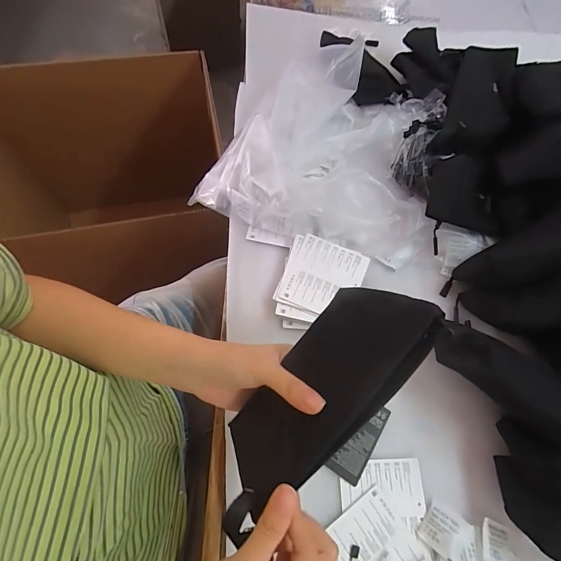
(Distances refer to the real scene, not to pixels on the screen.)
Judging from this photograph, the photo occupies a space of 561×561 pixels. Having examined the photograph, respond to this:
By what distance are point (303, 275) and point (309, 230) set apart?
0.069m

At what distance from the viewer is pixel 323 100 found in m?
0.524

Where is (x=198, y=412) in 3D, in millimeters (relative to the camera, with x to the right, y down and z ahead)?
(-112, 181, 456)

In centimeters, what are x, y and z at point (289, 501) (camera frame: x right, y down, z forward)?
(0.6, 14.9, 22.4)

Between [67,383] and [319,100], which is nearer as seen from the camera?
[67,383]

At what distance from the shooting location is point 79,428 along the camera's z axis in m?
0.270

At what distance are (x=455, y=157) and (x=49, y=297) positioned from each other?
1.664 feet

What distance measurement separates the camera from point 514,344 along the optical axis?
1.284 ft

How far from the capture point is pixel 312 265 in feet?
1.425

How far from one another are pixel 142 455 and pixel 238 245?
10.65 inches

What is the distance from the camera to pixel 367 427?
0.378 m

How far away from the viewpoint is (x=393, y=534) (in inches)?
13.42

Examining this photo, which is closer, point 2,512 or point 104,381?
point 2,512

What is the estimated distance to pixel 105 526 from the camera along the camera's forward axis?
0.281m

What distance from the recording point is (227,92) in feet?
5.677

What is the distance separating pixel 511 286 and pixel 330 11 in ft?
2.202

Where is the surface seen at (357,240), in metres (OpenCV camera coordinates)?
(0.106, -0.055, 0.461)

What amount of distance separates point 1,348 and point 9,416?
45 millimetres

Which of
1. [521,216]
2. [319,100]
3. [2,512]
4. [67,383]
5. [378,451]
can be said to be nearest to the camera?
[2,512]

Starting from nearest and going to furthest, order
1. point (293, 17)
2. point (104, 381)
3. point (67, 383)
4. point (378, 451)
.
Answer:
point (67, 383), point (104, 381), point (378, 451), point (293, 17)

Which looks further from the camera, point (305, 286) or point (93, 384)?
point (305, 286)

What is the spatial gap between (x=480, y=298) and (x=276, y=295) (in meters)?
0.256

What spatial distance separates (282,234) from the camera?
465mm
